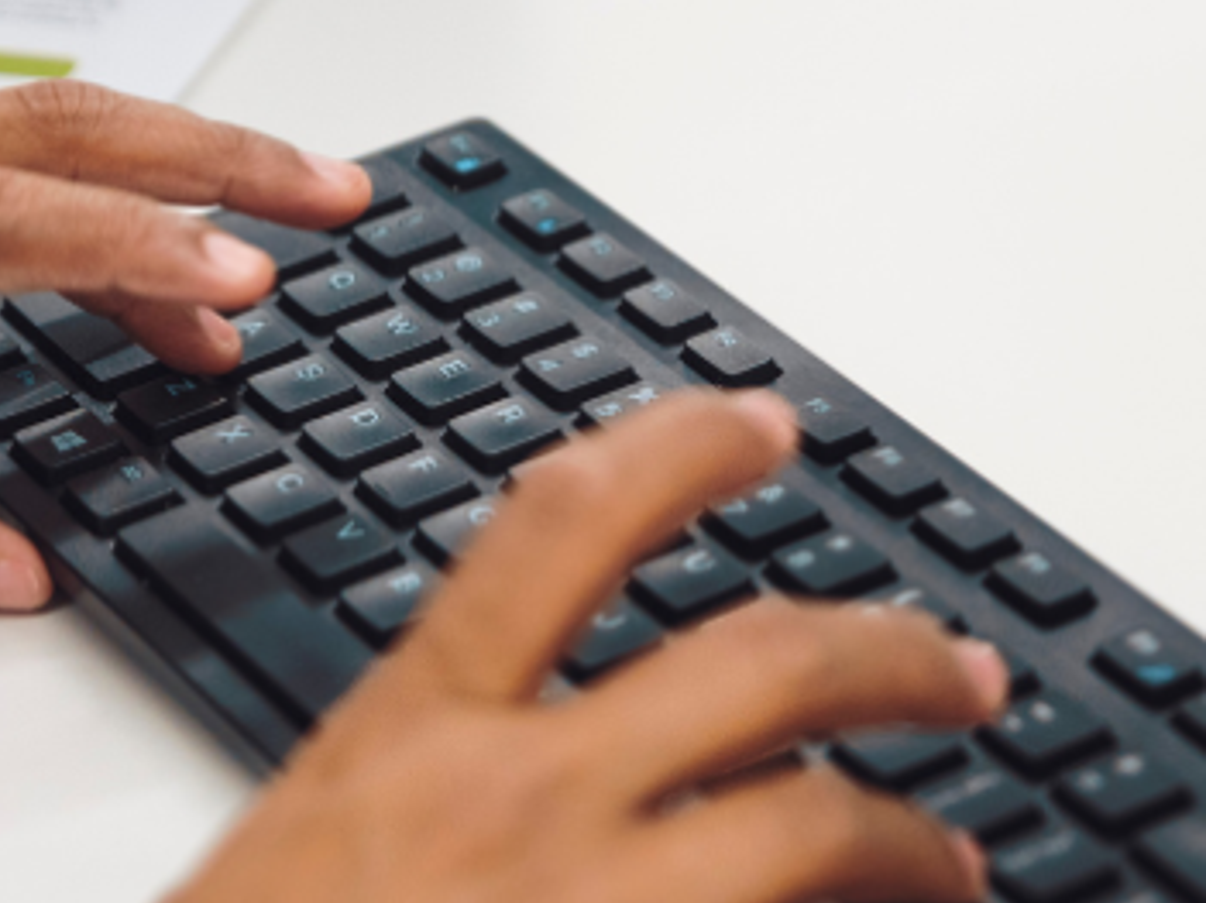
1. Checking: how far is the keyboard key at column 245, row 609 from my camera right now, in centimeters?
57.1
